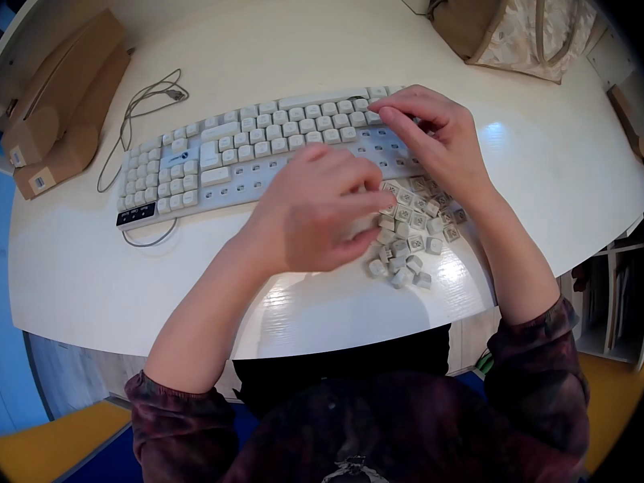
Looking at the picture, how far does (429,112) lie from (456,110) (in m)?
0.024

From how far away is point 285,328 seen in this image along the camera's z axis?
0.248m

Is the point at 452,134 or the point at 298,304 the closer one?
the point at 452,134

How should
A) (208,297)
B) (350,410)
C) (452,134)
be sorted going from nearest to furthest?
(452,134), (208,297), (350,410)

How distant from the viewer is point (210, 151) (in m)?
0.247

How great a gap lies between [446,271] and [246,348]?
0.234m

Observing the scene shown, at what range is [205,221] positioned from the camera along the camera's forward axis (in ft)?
0.859

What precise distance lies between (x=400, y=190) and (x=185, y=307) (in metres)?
0.250

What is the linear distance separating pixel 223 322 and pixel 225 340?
27 mm

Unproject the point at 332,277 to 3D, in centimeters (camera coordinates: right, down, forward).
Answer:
(1.1, 3.7, 25.2)

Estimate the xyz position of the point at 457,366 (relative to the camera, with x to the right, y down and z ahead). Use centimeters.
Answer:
(62.9, 56.5, 90.1)

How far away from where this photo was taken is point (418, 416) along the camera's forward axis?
0.641 ft

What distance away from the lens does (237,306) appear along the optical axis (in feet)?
0.668

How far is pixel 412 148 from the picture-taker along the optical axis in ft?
0.594

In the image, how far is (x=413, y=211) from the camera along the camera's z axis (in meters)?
0.251

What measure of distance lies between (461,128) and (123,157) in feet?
1.416

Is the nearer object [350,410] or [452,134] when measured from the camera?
[452,134]

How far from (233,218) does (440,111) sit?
0.235 m

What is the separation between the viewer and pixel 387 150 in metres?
0.247

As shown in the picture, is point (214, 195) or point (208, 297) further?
point (214, 195)

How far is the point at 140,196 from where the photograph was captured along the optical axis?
0.799 ft

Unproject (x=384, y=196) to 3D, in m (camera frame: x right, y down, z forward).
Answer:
(0.051, -0.037, 0.196)

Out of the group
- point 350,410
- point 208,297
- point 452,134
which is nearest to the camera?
point 452,134
